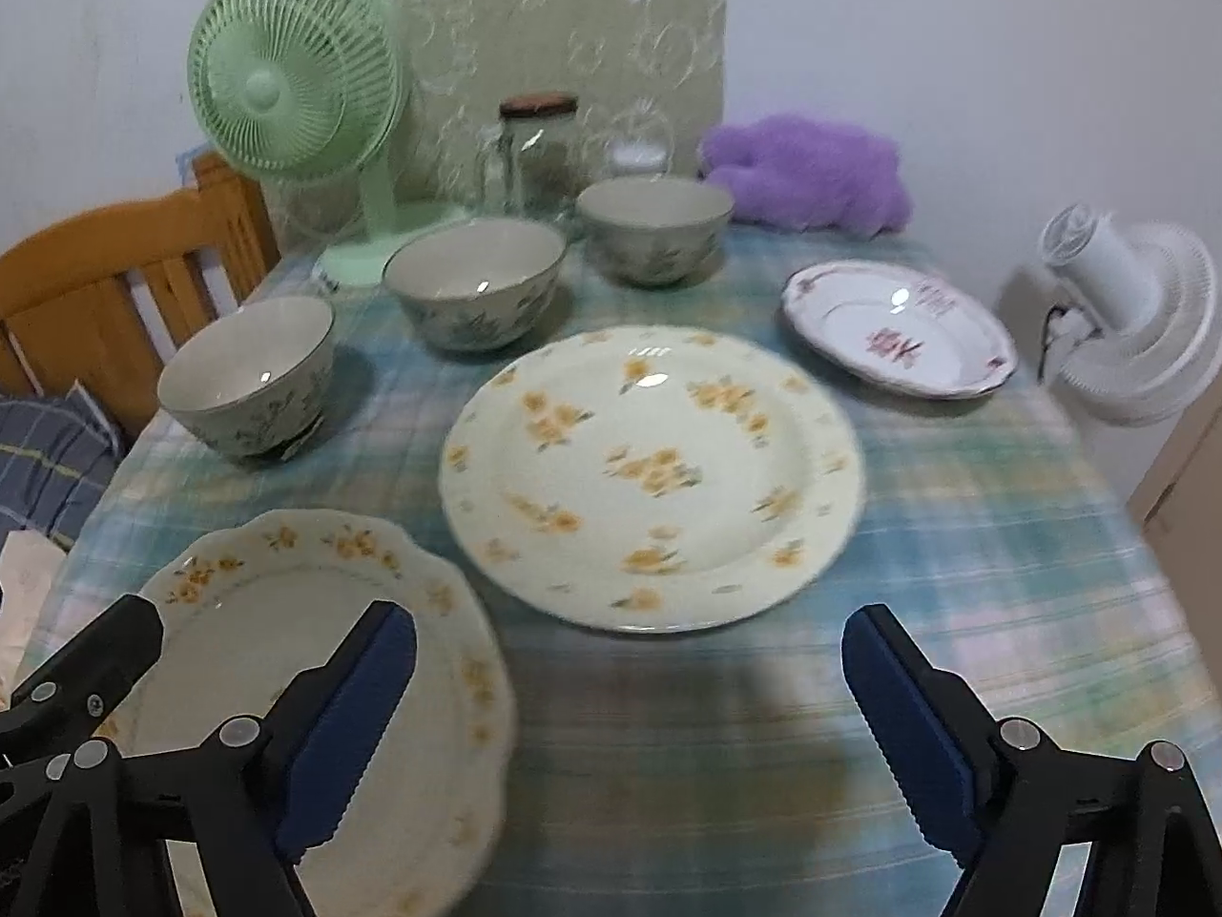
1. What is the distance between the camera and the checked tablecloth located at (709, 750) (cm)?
About 20.6 centimetres
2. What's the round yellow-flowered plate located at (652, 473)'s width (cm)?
About 20.3 centimetres
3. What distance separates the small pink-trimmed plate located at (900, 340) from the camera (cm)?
About 40.0 centimetres
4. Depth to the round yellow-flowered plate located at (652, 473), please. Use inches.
About 12.1 inches
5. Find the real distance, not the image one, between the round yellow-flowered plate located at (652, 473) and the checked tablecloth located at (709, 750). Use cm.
About 14.6 centimetres
